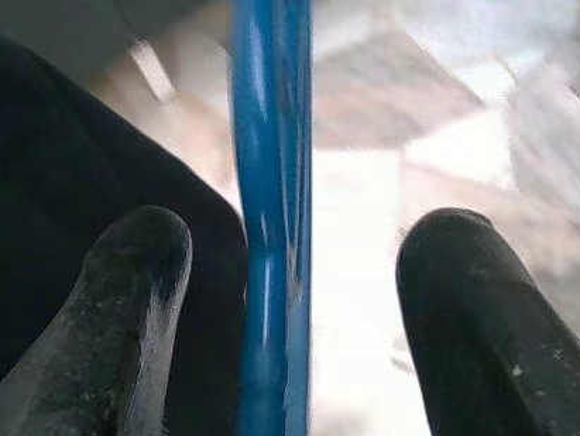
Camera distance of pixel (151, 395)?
approx. 7.0 cm
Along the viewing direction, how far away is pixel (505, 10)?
approx. 96.2 cm
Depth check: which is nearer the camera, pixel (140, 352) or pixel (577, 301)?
pixel (140, 352)
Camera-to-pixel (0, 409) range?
approx. 5.7 cm
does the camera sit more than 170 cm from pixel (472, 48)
no
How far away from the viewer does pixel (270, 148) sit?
approx. 8.4 cm
